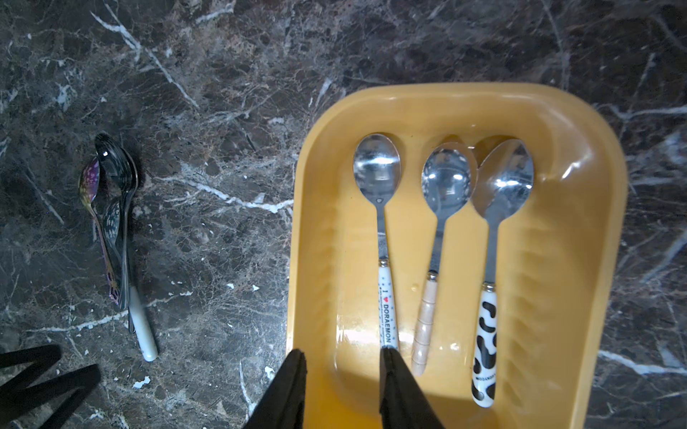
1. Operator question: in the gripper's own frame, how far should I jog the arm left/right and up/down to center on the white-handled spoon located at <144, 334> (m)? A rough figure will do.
left: 0.23, down: 0.15
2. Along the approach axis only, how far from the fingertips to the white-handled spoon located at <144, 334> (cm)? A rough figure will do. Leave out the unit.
13
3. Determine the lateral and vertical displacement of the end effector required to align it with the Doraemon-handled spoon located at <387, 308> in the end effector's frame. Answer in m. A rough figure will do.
right: 0.04, down: 0.06
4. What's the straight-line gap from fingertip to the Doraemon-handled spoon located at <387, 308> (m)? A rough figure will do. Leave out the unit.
0.11
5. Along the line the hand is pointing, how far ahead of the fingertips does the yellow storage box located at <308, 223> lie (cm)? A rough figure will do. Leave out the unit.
8
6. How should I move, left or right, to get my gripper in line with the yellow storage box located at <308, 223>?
left
